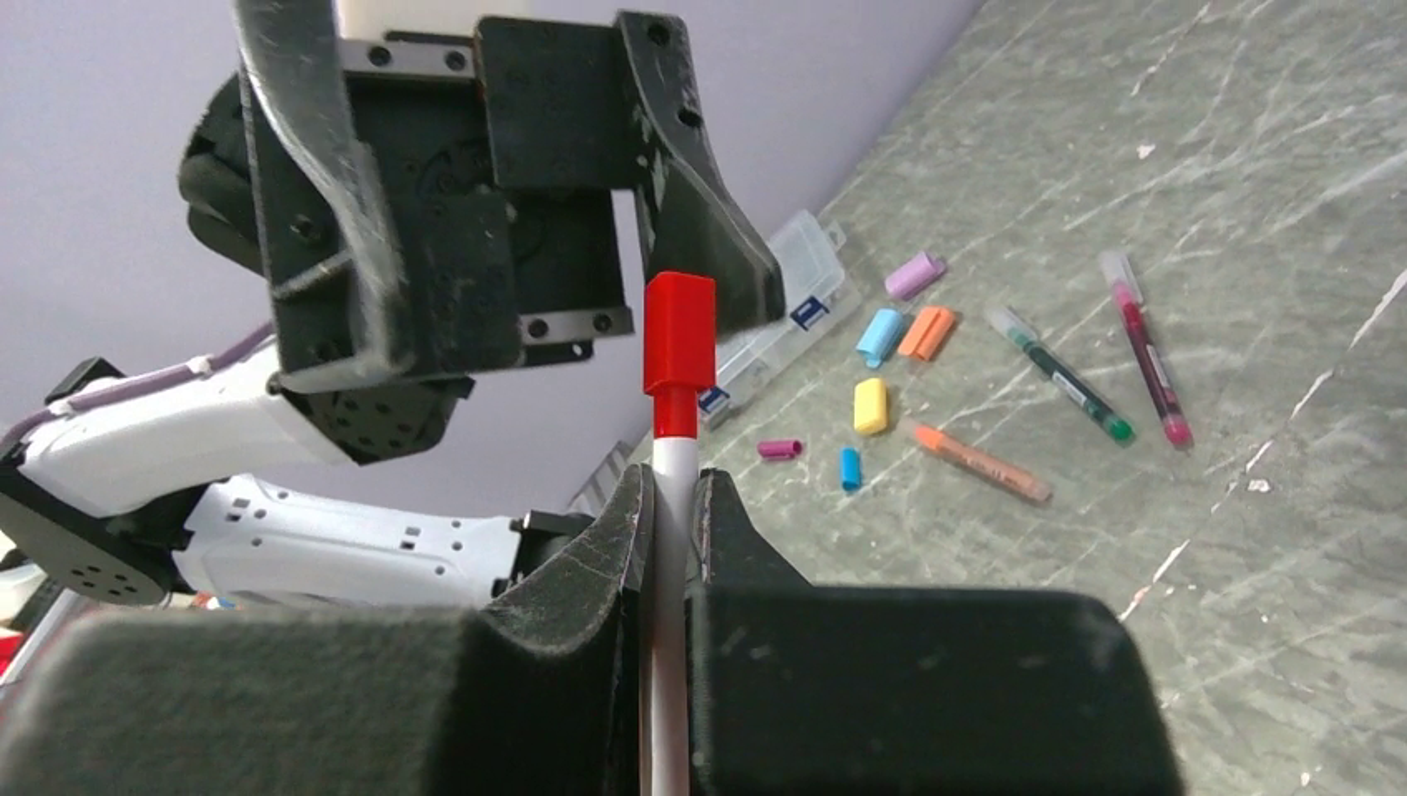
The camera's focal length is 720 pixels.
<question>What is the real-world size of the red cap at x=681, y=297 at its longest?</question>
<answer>3.3 centimetres</answer>
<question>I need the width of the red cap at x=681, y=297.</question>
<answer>1.4 centimetres</answer>
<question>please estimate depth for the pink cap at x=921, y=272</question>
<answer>55.6 centimetres</answer>
